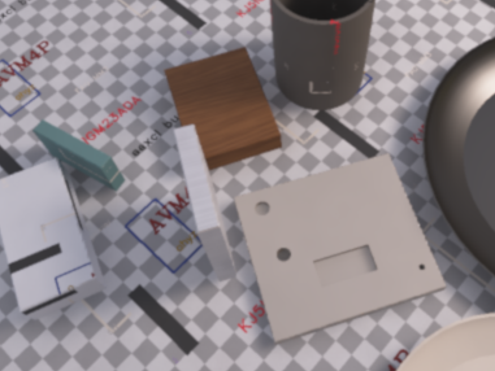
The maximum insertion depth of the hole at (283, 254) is 0.8 cm.
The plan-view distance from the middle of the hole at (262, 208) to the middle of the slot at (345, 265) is 6.9 cm.
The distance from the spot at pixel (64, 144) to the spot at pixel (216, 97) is 10.9 cm.
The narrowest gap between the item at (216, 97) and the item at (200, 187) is 1.5 cm.
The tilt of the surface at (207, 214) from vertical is 89 deg.
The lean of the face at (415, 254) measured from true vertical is 90 deg.
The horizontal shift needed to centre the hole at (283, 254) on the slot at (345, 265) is 4.1 cm.
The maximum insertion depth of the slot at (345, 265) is 0.4 cm.
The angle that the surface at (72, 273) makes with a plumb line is 90 deg.
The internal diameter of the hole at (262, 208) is 1.0 cm.
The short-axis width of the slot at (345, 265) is 1.8 cm.
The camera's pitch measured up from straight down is 25 deg.
